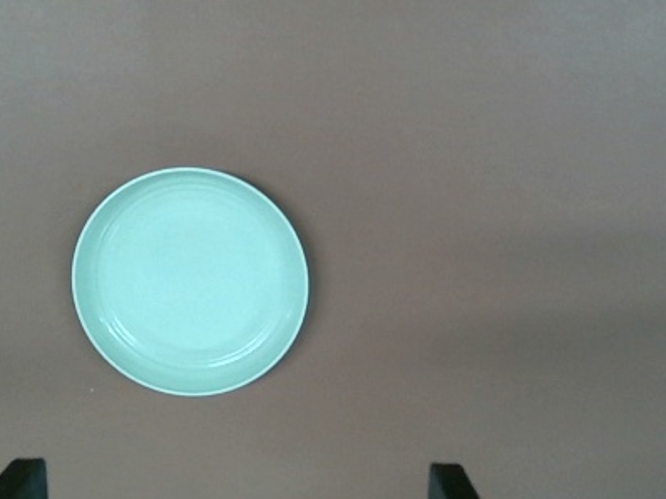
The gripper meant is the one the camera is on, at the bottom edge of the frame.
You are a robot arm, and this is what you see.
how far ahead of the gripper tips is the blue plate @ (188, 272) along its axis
approx. 400 millimeters
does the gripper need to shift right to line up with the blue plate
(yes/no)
no
